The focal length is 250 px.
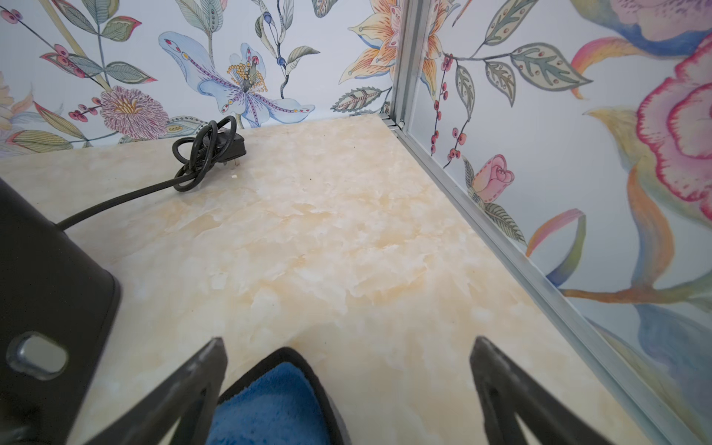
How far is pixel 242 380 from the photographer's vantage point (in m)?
0.169

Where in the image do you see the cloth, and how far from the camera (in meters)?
[270, 405], 0.133 meters

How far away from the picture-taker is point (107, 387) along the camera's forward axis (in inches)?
6.57

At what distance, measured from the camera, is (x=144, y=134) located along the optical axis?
42.5 cm

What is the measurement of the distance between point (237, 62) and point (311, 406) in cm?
44.5

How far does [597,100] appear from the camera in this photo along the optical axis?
0.219m

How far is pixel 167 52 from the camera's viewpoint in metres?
0.367

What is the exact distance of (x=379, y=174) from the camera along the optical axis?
1.130 ft

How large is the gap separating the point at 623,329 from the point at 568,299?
0.138 ft

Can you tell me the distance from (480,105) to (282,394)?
37.1 cm

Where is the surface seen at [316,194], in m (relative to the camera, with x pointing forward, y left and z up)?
(0.313, 0.039, 0.023)

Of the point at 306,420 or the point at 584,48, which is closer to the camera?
the point at 306,420

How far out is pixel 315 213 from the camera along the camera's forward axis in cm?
29.0

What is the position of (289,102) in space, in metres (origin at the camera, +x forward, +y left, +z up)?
(0.459, 0.108, 0.190)

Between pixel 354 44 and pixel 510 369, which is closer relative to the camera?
pixel 510 369

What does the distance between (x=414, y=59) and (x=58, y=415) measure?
556 millimetres

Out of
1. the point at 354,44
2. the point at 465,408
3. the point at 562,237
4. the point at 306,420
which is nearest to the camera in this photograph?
the point at 306,420

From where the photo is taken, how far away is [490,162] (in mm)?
336
